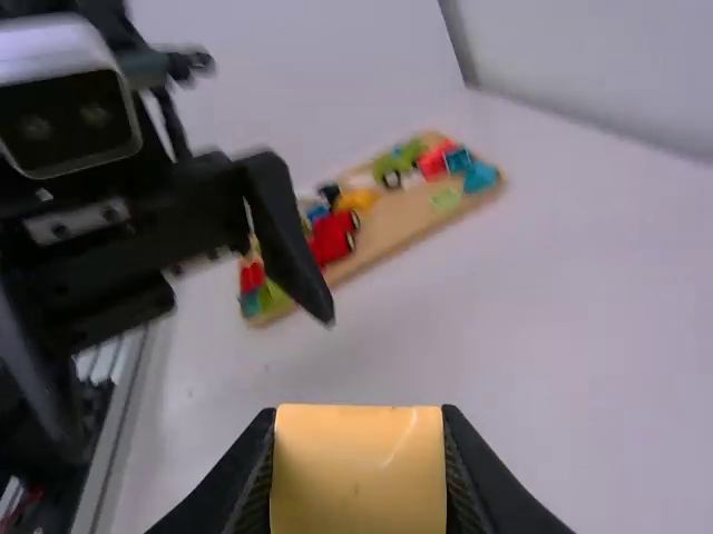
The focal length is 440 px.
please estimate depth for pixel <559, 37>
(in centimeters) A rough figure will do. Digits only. 56
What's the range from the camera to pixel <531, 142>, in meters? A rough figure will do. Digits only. 0.58
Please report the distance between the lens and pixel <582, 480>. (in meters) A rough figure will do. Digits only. 0.27
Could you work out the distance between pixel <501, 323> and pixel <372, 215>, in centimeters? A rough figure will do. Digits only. 29
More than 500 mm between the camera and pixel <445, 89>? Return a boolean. true
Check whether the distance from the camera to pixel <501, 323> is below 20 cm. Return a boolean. false
